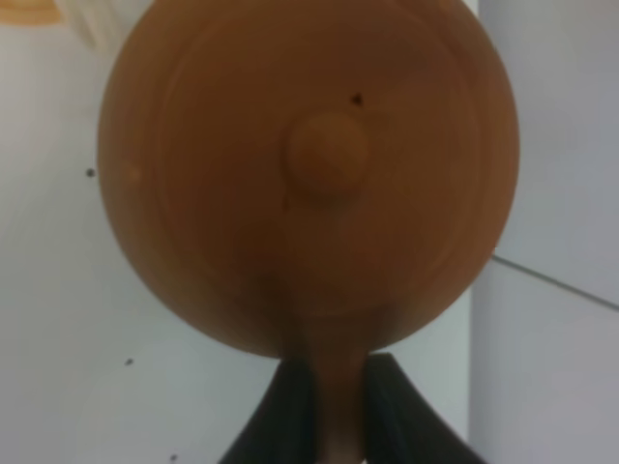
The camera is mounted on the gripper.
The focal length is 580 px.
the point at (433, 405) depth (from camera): 38.5 centimeters.
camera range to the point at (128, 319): 23.5 centimeters.
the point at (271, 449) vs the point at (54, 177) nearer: The point at (271, 449).
